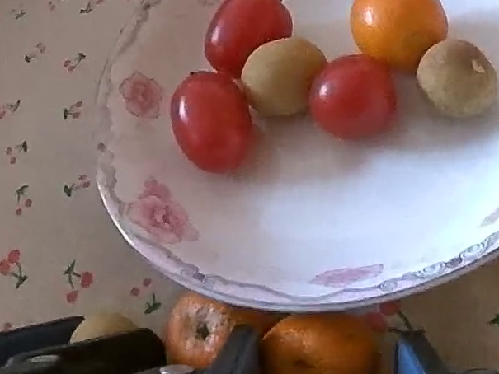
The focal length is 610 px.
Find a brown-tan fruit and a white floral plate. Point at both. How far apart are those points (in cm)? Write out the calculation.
Brown-tan fruit: pixel (459, 81), depth ~ 18.4 cm
White floral plate: pixel (322, 222), depth ~ 19.7 cm
Difference in the image plane ~ 6.1 cm
Depth difference = 19.7 - 18.4 = 1.3 cm
Distance = sqrt(difference in the image plane**2 + depth difference**2) = sqrt(6.1**2 + 1.3**2) = 6.2 cm
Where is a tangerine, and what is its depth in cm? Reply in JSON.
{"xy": [395, 17], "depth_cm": 19.4}
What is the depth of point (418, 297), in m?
0.182
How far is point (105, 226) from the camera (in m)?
0.229
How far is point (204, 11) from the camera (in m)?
0.242
